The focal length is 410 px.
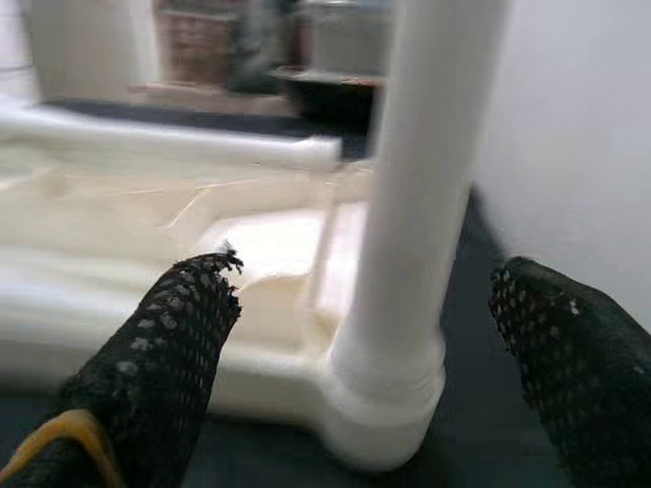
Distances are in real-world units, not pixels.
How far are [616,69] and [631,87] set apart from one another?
0.025 metres

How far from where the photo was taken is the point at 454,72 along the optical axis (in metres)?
0.128

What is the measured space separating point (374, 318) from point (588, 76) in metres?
0.312

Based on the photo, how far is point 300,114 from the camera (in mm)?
864

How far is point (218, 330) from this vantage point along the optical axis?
0.282 feet

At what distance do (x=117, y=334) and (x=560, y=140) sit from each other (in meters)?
0.405

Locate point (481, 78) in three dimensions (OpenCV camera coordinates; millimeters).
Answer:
(49, -52, 132)

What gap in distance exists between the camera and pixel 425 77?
0.130m

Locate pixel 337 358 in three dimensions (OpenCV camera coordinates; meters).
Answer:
(0.004, 0.056, 0.197)

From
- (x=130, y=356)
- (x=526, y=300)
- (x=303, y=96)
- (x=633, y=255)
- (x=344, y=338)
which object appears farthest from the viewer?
(x=303, y=96)

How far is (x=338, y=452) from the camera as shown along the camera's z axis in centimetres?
20.1

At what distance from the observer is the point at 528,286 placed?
0.279 ft

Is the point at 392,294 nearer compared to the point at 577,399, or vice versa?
the point at 577,399

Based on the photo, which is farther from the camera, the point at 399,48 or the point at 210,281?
the point at 399,48

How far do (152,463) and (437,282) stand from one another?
130mm

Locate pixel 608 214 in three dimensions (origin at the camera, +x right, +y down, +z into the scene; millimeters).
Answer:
(211, -21, 309)

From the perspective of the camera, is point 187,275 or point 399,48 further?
point 399,48

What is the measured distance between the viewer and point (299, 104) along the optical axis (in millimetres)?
850

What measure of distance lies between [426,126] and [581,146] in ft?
0.916

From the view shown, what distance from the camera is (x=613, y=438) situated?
0.062 metres

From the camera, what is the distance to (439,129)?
13.6 centimetres

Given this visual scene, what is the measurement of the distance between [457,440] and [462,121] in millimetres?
166

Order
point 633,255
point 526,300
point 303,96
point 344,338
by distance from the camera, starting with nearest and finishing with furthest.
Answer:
1. point 526,300
2. point 344,338
3. point 633,255
4. point 303,96
